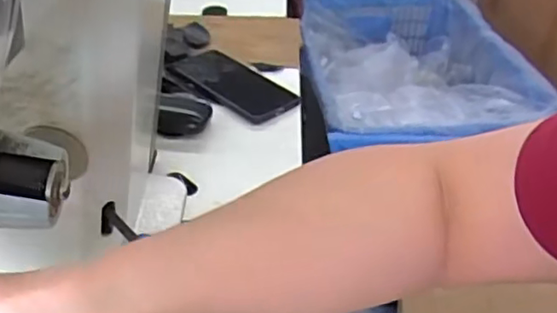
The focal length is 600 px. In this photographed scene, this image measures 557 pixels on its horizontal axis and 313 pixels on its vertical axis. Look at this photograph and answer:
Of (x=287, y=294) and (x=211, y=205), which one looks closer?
(x=287, y=294)

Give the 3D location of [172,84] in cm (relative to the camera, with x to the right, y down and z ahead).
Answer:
(-13.6, -9.2, 75.9)

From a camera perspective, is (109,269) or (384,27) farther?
(384,27)

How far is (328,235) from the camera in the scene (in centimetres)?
29.3

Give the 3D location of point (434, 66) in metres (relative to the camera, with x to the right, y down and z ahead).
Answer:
(0.429, -0.251, 1.707)

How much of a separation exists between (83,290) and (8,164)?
111mm

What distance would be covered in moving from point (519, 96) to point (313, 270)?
105.1cm

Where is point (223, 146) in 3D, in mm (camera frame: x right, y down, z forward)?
(-63, -12, 681)

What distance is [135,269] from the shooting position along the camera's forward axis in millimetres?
238

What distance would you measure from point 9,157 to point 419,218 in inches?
9.03

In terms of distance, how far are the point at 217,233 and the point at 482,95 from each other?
1120 millimetres

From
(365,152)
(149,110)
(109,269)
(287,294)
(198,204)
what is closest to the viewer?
(109,269)

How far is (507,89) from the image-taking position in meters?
1.275

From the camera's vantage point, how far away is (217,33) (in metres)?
0.922

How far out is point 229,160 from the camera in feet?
2.177

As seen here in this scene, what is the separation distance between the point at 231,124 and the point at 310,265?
1.409ft

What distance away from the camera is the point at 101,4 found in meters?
0.327

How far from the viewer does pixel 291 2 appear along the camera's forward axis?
4.705 feet

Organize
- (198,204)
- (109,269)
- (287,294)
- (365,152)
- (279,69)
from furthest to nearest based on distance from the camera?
(279,69) → (198,204) → (365,152) → (287,294) → (109,269)

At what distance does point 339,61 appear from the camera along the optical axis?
161.8cm

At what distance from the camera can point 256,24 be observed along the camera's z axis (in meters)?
0.976

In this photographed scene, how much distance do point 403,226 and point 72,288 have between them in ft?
0.546

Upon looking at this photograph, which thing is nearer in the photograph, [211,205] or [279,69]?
[211,205]
